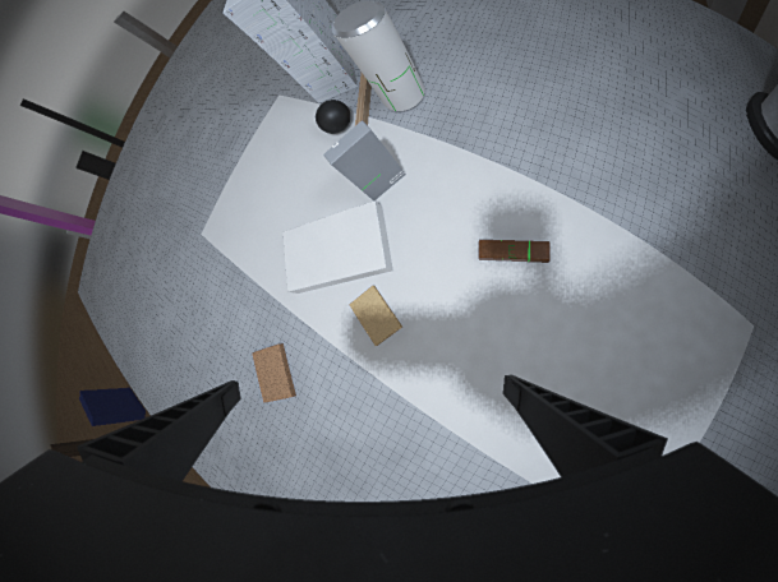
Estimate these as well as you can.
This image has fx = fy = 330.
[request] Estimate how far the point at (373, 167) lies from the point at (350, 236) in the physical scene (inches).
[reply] 3 inches.
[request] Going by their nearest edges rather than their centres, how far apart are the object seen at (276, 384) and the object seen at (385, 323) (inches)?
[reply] 4 inches.
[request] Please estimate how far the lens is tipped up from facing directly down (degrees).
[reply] 21°.
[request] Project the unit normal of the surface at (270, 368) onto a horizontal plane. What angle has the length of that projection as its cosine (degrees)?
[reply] 90°.
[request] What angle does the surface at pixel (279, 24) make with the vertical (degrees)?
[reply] 0°.
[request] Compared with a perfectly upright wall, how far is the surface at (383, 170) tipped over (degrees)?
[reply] 0°.
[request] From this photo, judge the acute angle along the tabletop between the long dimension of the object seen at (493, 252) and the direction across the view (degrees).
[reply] 6°.
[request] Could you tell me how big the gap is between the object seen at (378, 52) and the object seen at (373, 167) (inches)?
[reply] 3 inches.
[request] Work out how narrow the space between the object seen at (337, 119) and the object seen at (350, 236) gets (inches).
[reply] 4 inches.
